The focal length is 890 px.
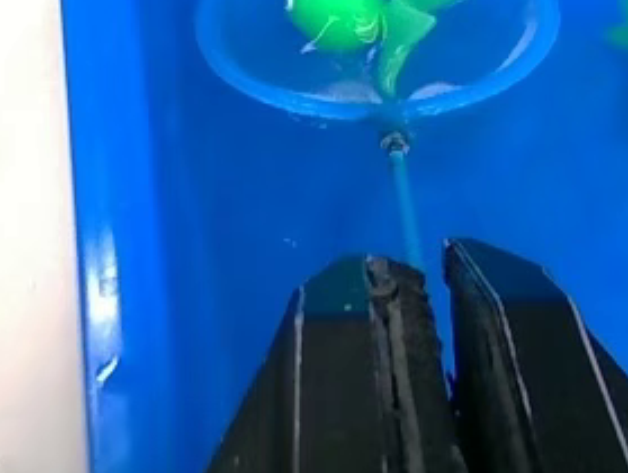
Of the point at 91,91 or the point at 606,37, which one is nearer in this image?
the point at 91,91

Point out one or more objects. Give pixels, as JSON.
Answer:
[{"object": "net", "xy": [379, 19]}]

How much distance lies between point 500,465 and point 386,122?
0.374 feet

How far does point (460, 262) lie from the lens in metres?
0.082

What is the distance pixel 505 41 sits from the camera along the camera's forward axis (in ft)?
0.589

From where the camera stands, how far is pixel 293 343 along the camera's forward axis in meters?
0.072

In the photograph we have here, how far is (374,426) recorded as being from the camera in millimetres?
64

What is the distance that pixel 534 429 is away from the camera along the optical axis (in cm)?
6.3

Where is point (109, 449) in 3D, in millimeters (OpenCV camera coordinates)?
(-21, 22, 94)

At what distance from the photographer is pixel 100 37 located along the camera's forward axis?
126 mm

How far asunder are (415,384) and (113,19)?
8.1cm

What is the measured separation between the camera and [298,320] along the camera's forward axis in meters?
0.074

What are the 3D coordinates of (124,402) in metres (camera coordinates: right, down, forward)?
(-0.020, 0.018, 0.097)

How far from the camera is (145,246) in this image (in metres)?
0.110

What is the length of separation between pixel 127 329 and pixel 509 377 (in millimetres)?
49
